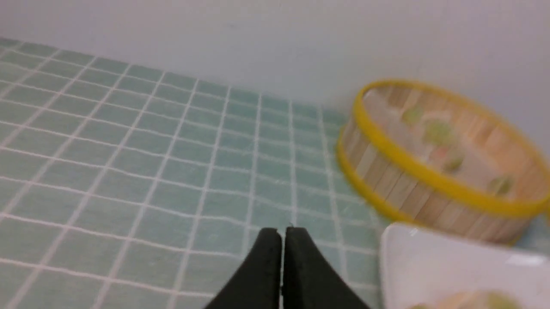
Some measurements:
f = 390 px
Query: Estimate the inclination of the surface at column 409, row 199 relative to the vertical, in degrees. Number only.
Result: 0
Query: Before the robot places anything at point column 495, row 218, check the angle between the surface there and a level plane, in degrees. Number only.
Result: 88
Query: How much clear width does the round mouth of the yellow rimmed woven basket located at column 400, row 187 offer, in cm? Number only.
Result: 25.2
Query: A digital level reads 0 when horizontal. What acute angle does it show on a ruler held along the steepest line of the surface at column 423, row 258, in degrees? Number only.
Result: 19
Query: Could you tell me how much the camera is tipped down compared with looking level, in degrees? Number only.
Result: 32
